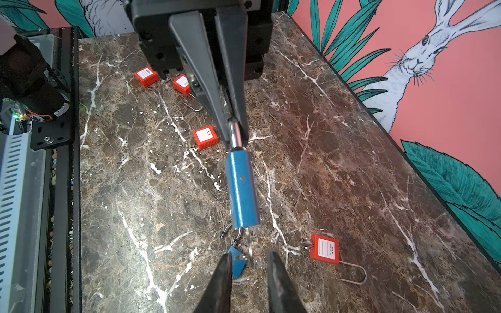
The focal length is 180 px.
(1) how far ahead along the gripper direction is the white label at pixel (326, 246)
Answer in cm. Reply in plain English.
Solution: The axial distance from the jaws to the white label at pixel (326, 246) is 15.7 centimeters.
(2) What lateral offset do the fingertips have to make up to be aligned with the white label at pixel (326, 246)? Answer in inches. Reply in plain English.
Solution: The lateral offset of the white label at pixel (326, 246) from the gripper fingertips is 5.6 inches to the right.
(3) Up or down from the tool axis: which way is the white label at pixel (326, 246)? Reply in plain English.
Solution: For pointing at the white label at pixel (326, 246), the required vertical shift in the tool frame is down.
